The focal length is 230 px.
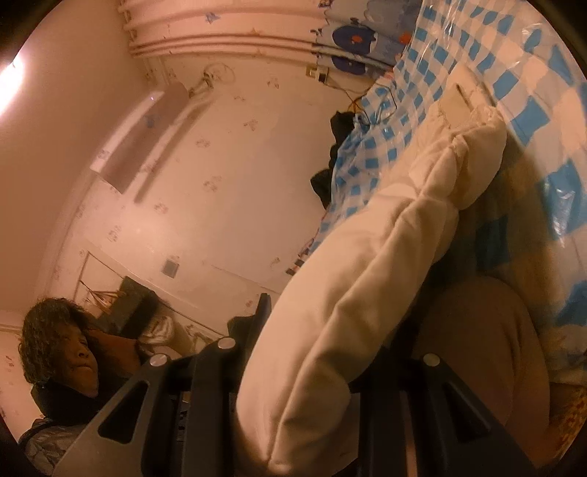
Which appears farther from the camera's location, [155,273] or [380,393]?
[155,273]

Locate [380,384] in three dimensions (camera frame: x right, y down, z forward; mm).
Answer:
(27, 44, 58)

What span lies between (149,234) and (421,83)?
1505 millimetres

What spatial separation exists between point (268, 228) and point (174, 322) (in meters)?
0.708

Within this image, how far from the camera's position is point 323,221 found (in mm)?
1140

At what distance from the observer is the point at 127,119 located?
1066 mm

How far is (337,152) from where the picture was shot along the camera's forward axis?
1.060 m

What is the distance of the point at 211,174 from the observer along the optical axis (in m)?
1.247

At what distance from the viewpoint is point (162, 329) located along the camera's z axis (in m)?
0.896

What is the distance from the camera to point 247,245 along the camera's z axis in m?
1.146

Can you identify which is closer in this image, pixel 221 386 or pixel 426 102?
pixel 221 386

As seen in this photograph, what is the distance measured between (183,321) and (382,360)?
3.831ft

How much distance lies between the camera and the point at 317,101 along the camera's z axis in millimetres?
1412

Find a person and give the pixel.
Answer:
(62, 352)

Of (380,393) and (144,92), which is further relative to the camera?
(144,92)

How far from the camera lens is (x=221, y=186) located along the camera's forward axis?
4.034 ft

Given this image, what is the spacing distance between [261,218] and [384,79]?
39.09 inches

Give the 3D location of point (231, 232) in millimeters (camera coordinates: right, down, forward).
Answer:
(-341, -66, 1159)
